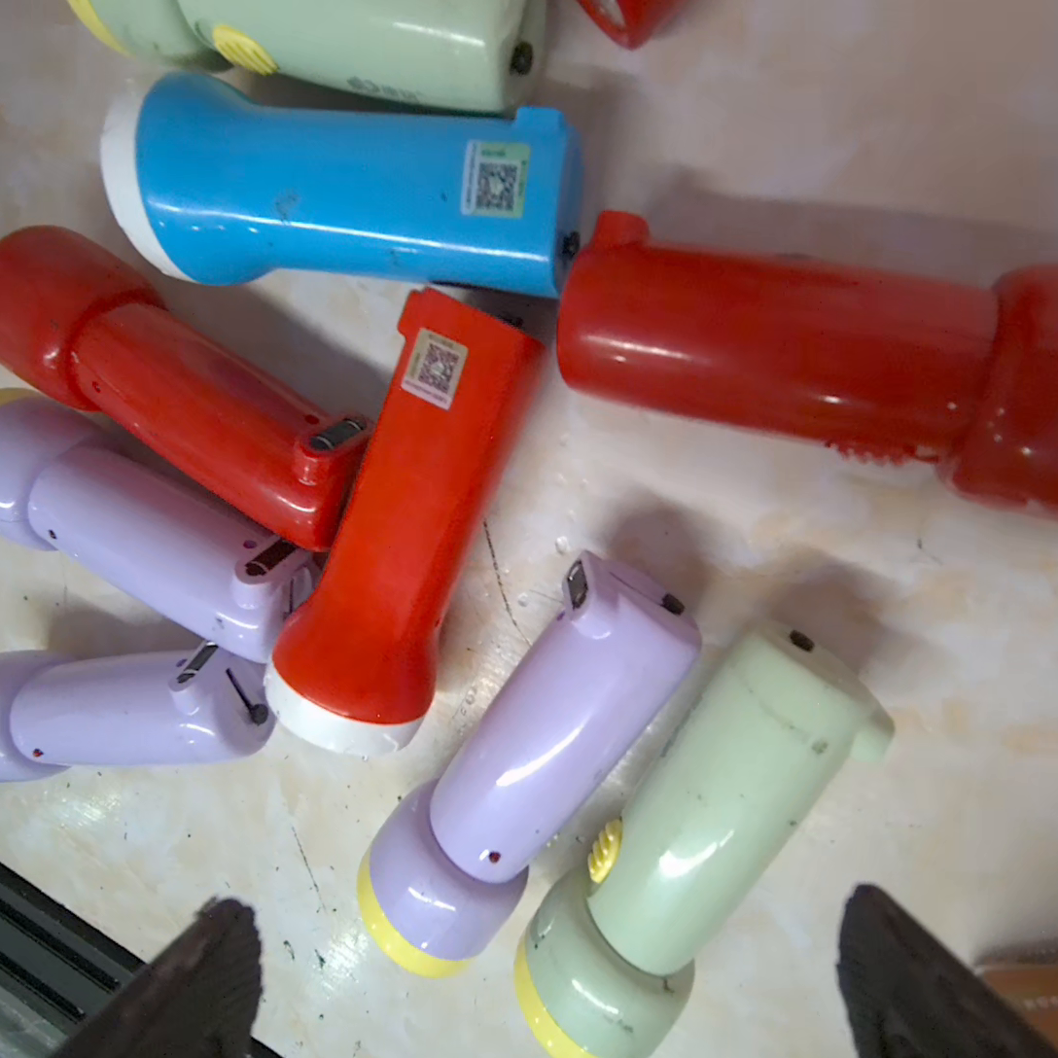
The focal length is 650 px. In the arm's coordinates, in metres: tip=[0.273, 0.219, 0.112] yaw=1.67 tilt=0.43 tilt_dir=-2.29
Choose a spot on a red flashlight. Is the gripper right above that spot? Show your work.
Red flashlight: at (893, 372)
Spot straight below the gripper: (640, 729)
Error right in the image ≈ 0.049 m
Error up in the image ≈ 0.080 m
Image right, in the arm's axes = (cos(yaw), sin(yaw)) = (cos(1.67), sin(1.67)) = (-0.099, 0.995)
Image up, in the arm's axes = (-sin(yaw), cos(yaw)) = (-0.995, -0.099)
Move = error right * image right + error up * image up = 0.049 * (-0.099, 0.995) + 0.080 * (-0.995, -0.099) = (-0.084, 0.041) m
Target = tip + move = (0.273, 0.219) + (-0.084, 0.041) = (0.189, 0.260) m
Length of the move = sqrt((-0.084)^2 + 0.041^2) = 0.093 m
Lined up (within 0.02 m)? 0.093 >= 0.02, so no
